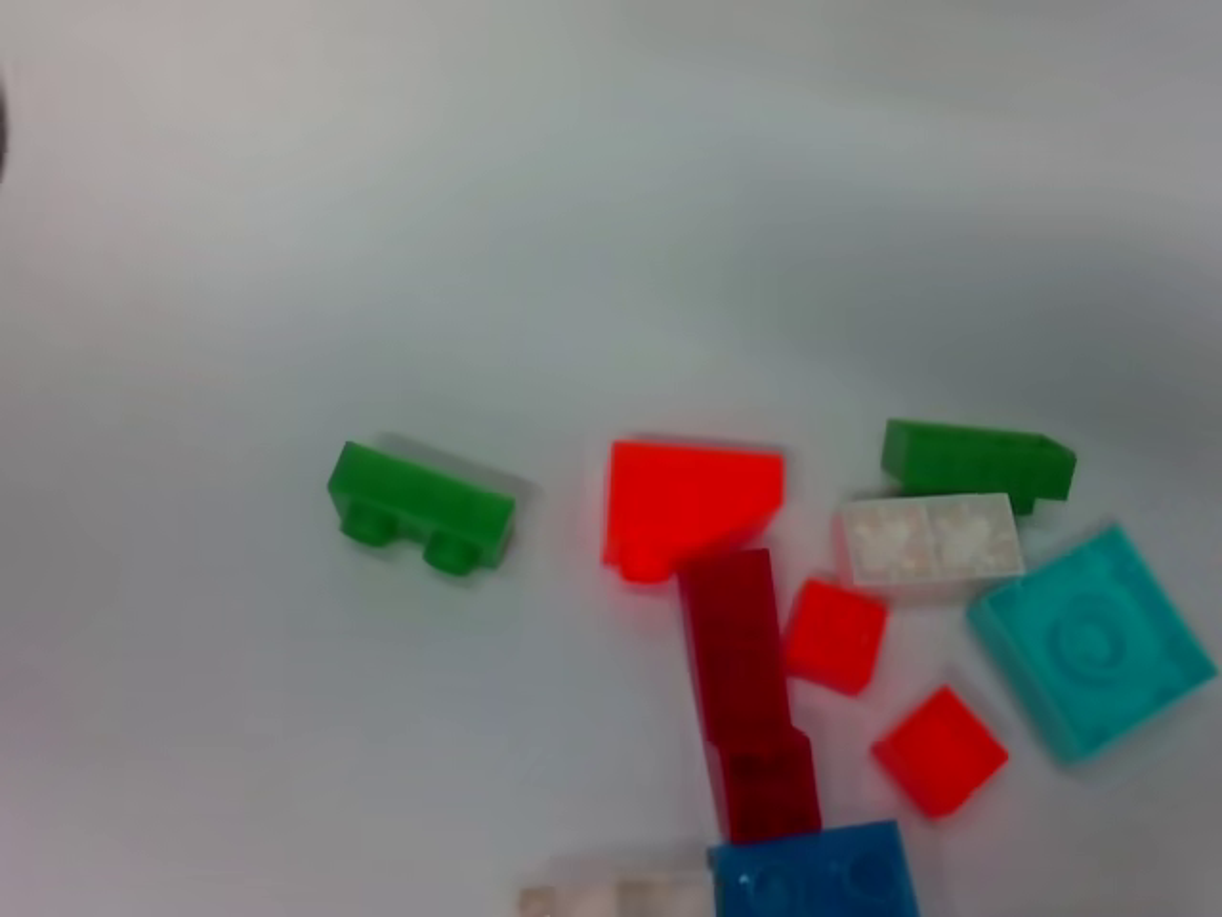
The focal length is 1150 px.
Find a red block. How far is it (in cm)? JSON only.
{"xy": [940, 753], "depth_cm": 20.2}
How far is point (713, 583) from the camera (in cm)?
20.7
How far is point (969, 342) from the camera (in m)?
0.240
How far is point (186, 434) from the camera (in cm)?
21.6
